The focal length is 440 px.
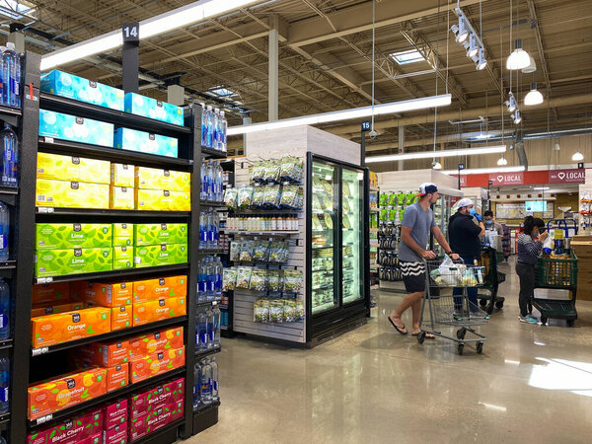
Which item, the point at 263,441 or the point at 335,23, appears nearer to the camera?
the point at 263,441

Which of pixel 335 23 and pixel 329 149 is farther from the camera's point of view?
pixel 335 23

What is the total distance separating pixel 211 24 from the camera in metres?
10.3

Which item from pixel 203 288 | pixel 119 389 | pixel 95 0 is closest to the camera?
pixel 119 389

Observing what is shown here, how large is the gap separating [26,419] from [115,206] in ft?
4.14

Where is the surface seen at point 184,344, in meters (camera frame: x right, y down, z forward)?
(-0.82, 0.90, 3.26)

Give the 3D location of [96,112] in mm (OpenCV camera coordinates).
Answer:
(-1248, -681, 2777)

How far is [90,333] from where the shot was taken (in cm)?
265

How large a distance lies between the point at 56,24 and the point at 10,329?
408 inches

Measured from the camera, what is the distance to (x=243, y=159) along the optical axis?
19.1ft

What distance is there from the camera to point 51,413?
95.3 inches

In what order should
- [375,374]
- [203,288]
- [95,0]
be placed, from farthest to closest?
[95,0]
[375,374]
[203,288]

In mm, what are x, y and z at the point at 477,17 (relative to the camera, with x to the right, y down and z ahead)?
(4010, -4535, 9852)

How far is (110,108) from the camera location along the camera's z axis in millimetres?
2760

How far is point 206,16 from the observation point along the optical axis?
4.56m

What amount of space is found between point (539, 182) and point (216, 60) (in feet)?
40.5

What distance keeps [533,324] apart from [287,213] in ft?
13.5

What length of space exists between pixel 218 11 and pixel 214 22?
575cm

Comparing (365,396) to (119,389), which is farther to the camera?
(365,396)

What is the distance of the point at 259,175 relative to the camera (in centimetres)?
536

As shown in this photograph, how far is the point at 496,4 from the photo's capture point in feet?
30.5

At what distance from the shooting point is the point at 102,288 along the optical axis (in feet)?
9.27

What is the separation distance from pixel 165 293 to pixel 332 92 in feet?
42.5
